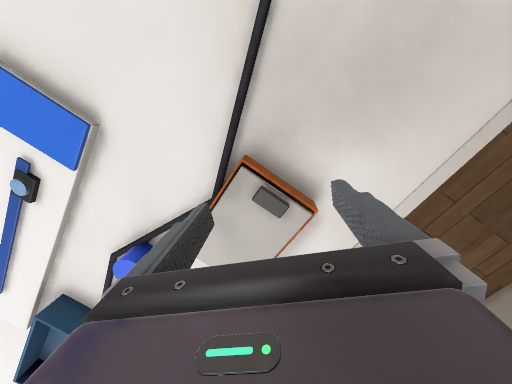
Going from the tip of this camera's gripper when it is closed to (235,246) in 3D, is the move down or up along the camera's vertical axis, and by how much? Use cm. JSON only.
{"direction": "down", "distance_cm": 5.2}

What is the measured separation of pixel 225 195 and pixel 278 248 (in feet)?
0.279

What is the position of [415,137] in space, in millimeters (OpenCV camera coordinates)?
(164, -56, 208)

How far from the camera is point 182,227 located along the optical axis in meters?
0.145

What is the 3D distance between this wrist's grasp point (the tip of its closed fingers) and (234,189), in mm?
46

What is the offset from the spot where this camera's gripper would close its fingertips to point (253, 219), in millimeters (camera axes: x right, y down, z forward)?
(-15, 19, 36)

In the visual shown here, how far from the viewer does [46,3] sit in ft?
0.666

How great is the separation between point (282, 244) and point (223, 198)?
84 millimetres

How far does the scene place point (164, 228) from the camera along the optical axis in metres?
0.269

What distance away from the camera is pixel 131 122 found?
0.234 meters

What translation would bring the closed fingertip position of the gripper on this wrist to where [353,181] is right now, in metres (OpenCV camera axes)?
(0.099, -0.023, 0.045)

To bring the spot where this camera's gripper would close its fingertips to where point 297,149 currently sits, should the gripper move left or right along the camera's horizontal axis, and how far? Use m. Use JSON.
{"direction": "right", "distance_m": 0.034}

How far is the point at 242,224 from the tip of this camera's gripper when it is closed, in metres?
0.054

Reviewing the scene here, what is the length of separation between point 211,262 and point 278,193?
0.121 meters

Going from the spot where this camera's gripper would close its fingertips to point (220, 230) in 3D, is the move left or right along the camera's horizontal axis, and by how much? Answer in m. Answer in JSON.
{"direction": "left", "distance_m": 0.052}

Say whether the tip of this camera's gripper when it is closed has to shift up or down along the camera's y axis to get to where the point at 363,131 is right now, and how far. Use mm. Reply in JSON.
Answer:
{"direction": "up", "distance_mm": 74}

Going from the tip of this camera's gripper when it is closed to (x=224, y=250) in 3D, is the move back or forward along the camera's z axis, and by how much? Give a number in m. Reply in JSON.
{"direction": "forward", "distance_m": 0.054}

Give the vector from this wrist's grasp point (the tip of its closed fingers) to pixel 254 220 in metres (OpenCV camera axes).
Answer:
(-0.014, 0.020, 0.036)

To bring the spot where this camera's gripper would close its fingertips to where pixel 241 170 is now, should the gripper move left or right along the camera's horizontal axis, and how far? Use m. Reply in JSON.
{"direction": "left", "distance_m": 0.027}

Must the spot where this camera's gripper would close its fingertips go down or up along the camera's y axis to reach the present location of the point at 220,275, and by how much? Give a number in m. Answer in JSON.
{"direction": "down", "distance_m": 0.018}
